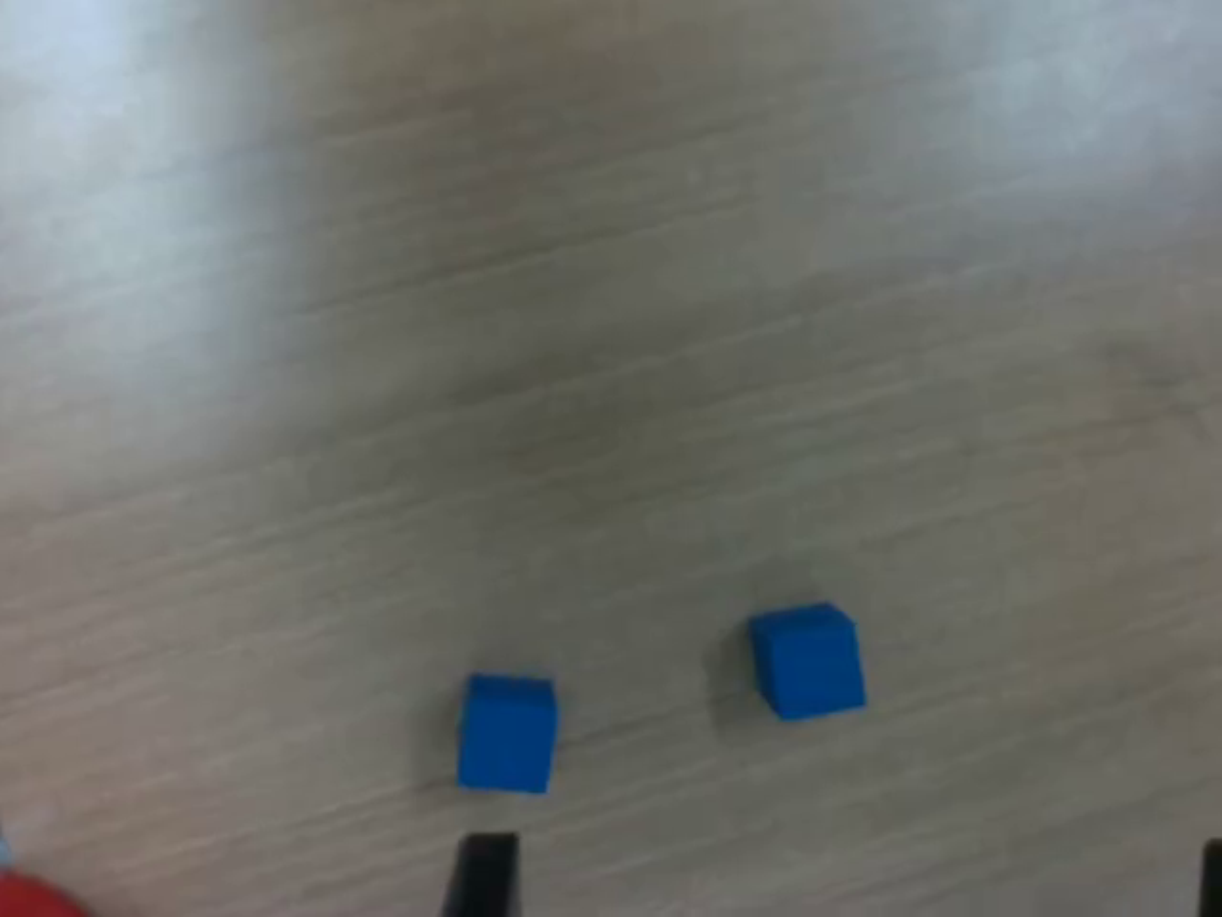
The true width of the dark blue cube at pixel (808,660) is 3 cm.
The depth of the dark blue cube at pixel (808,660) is 33 cm.
